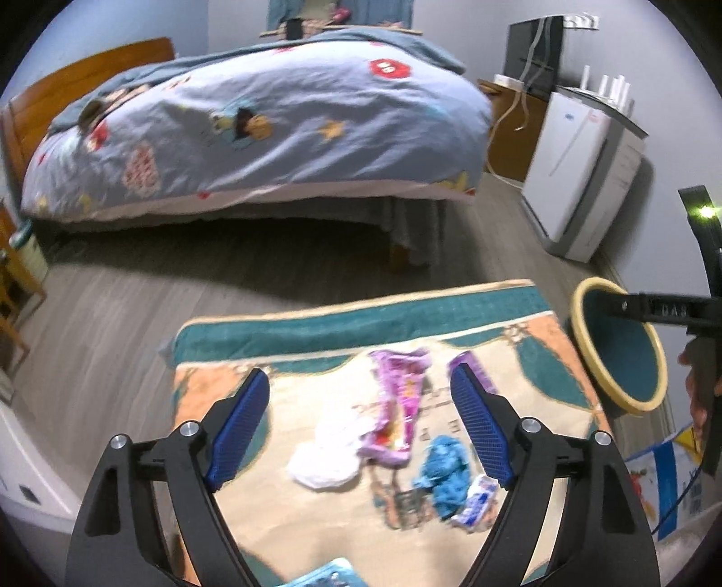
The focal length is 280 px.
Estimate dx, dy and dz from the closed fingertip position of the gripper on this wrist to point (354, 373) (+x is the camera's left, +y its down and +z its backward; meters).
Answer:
(0.007, 0.045, -0.160)

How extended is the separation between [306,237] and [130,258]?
652 mm

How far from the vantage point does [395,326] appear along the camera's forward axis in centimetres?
32.6

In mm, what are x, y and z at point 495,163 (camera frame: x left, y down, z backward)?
(-710, -716, -1222)

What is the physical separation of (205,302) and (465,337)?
0.604 metres

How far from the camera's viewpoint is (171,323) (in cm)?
57.7

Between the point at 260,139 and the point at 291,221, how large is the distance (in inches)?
15.66

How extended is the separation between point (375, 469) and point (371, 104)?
0.520 metres

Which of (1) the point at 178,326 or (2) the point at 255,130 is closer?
(2) the point at 255,130

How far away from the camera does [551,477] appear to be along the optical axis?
4.8 cm

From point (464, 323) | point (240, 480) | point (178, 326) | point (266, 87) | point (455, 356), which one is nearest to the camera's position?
point (240, 480)

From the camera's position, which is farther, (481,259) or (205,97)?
(481,259)

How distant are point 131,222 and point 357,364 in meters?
0.892

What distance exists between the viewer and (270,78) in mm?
404

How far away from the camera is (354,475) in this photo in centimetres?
22.0

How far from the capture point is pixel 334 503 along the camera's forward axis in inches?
7.92

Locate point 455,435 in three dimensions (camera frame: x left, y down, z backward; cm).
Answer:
(-9.6, 14.0, -24.8)

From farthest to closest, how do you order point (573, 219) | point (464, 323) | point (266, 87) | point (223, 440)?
1. point (573, 219)
2. point (266, 87)
3. point (464, 323)
4. point (223, 440)

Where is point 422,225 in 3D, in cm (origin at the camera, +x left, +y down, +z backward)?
(-13.2, -15.7, -57.5)

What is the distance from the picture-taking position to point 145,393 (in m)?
0.453

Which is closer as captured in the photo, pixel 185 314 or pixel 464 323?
pixel 464 323

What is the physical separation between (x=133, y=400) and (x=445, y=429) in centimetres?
63.3

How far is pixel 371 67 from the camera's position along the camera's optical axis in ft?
1.250

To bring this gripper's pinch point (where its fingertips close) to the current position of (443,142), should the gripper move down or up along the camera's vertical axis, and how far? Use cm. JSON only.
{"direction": "up", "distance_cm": 28.8}

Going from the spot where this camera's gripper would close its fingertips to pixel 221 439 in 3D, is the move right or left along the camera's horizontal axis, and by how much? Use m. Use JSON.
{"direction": "left", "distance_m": 0.042}

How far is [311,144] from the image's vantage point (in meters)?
0.446

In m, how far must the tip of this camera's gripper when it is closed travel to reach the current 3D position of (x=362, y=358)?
0.174
